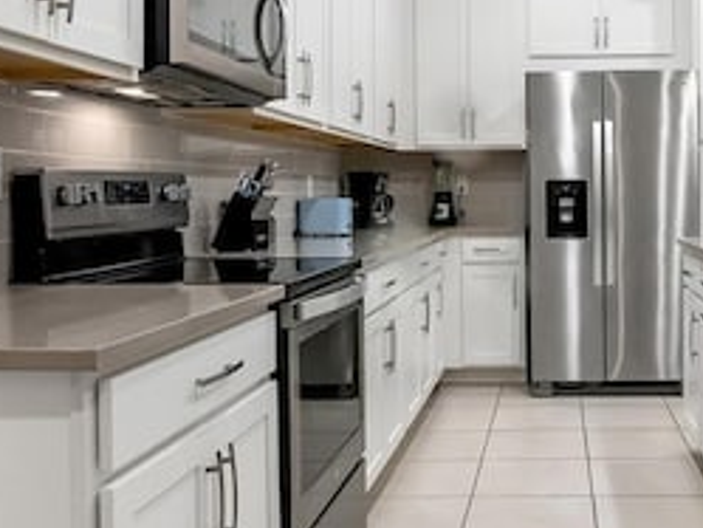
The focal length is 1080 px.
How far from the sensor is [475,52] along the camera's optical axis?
6.16 metres

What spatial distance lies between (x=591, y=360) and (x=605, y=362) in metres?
0.08

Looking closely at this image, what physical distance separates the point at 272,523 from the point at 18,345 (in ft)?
3.11

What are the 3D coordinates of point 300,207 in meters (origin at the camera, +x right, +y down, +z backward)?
(-0.20, -0.24, -4.73)

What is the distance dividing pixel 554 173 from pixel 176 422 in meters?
4.20

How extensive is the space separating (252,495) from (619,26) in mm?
4610

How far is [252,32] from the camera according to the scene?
9.67 ft

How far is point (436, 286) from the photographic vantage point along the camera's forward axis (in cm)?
535

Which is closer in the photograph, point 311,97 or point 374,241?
point 311,97

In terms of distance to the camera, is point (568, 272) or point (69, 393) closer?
point (69, 393)

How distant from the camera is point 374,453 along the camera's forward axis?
357 cm

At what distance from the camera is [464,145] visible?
615cm

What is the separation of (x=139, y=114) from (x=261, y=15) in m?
0.49

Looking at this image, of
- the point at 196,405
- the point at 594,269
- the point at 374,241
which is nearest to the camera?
the point at 196,405

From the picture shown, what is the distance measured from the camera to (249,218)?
3.64 meters

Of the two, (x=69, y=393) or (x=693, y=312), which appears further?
(x=693, y=312)

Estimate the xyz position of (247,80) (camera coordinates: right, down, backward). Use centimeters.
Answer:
(-25, -46, -284)

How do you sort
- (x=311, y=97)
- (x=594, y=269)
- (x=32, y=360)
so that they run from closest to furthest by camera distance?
(x=32, y=360), (x=311, y=97), (x=594, y=269)

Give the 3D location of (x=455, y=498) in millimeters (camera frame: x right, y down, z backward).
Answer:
(371, 826, -3755)

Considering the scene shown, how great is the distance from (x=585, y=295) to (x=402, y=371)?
181 centimetres

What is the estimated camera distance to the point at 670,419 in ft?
16.4

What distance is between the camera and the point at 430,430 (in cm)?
494

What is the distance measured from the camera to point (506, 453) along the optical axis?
4439 mm
